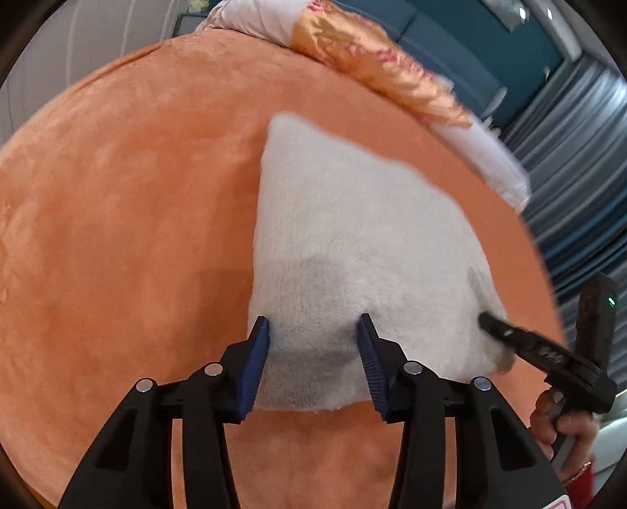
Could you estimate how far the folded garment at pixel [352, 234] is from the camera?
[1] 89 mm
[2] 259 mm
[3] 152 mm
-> [3]
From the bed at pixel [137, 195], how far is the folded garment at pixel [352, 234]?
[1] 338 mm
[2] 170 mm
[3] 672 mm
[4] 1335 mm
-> [2]
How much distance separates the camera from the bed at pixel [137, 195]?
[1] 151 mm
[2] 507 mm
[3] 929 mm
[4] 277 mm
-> [1]
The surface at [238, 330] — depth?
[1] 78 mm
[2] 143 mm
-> [2]
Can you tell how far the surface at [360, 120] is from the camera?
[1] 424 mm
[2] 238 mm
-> [1]
